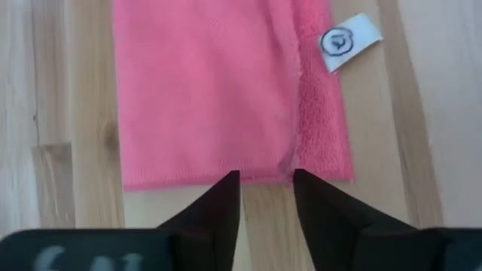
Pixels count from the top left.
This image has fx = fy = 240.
<question>Would you be wrong to say the white label @ (355, 34) is in neither the centre nor the right of the picture?</question>
<answer>yes</answer>
<question>Suppose the lens faces north horizontally: is the white label @ (355, 34) more to the east or west of the image centre?</question>
<answer>east</answer>
